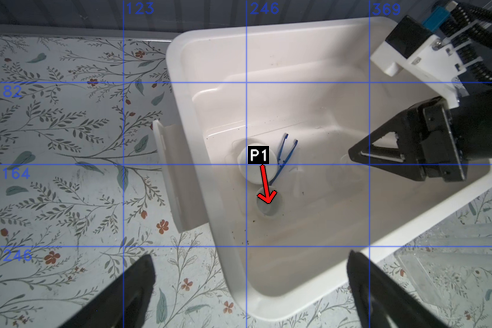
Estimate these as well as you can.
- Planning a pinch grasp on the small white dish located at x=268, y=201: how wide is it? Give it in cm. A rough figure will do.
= 4
